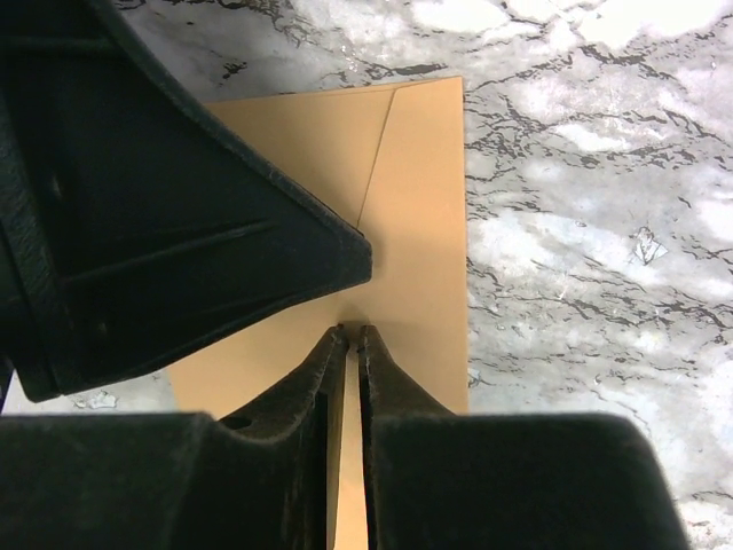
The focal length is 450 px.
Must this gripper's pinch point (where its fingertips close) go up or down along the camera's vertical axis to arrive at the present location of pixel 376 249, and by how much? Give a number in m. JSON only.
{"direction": "up", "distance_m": 0.029}

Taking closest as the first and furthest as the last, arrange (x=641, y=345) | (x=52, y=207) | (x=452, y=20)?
(x=52, y=207), (x=452, y=20), (x=641, y=345)

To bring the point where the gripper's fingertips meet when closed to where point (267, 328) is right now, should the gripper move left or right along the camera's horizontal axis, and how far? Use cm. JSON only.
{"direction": "left", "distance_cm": 3.0}

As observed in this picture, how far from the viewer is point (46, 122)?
0.076 m

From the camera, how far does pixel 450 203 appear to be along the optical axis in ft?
0.440

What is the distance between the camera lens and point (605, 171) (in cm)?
12.7

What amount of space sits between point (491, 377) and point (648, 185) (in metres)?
0.077

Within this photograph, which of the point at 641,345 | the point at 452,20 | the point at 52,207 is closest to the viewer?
the point at 52,207

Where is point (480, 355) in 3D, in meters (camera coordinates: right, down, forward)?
(0.037, 0.026, 0.152)

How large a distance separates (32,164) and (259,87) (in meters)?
0.069

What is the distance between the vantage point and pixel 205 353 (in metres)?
0.163

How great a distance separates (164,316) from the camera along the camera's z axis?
0.329 feet

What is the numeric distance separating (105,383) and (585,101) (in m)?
0.135

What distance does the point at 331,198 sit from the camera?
0.448 ft

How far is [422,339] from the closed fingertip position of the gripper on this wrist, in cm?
2.3

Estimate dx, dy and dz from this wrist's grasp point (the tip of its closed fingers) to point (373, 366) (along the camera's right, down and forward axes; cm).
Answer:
(0.7, 0.1, -4.3)

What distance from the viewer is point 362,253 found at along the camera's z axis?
131 millimetres

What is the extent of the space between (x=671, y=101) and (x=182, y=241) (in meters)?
0.129

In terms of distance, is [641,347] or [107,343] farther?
[641,347]

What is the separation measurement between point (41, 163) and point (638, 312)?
159 millimetres

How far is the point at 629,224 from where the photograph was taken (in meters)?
0.131

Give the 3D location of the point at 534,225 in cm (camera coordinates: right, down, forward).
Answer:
(4.9, -1.6, 13.4)

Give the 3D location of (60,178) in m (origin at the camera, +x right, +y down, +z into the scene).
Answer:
(-0.056, -0.018, 0.081)

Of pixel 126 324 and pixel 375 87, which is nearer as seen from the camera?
pixel 126 324

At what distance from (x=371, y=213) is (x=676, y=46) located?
3.57 inches

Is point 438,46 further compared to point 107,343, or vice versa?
point 438,46

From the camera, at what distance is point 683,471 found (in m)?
0.160
